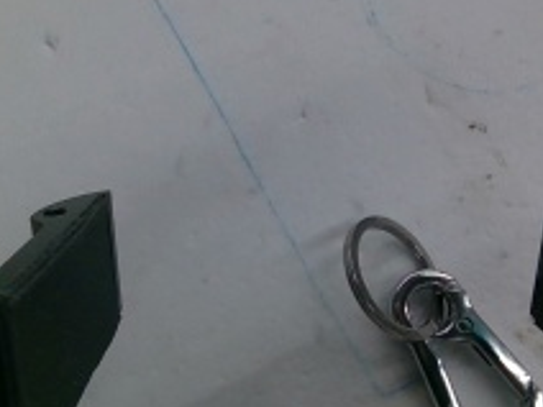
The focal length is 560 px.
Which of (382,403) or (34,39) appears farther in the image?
(34,39)

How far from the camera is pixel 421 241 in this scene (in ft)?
0.47

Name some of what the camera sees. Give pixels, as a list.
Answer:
- key ring [459,362]

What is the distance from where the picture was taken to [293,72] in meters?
0.16

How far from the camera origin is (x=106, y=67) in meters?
0.16

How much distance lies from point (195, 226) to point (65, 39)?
0.225 ft

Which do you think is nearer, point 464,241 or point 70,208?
point 70,208

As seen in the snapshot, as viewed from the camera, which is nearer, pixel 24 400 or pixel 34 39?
pixel 24 400

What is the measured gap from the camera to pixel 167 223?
0.14m

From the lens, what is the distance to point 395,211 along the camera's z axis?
0.14 m

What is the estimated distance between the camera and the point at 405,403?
0.13m

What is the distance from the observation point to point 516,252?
0.14 m

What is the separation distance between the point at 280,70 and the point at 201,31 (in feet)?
0.09

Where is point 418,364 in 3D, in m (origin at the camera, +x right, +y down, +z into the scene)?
(0.035, 0.038, 0.131)

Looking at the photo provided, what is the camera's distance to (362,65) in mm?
159

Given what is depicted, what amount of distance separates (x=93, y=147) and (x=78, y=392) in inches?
3.16

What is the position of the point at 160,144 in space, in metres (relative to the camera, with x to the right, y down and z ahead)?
(-0.030, -0.016, 0.149)

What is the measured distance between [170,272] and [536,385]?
0.299 ft
